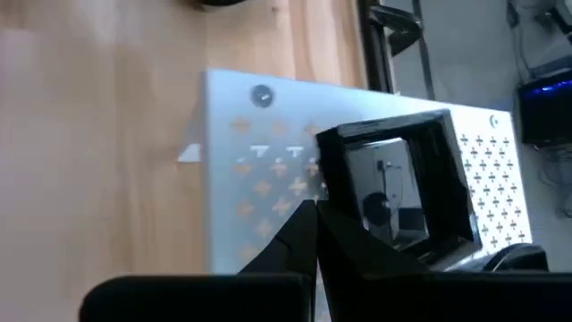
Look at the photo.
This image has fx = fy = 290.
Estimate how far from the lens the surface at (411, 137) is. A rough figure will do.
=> About 14 cm.
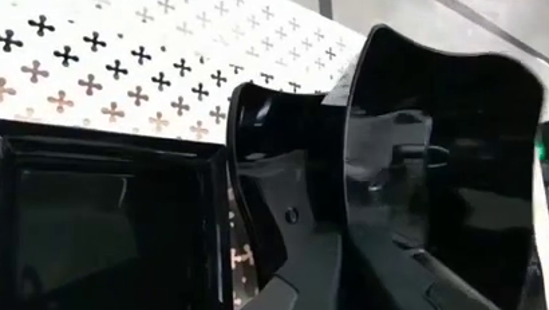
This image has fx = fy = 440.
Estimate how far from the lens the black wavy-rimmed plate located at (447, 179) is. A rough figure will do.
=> About 15 cm.
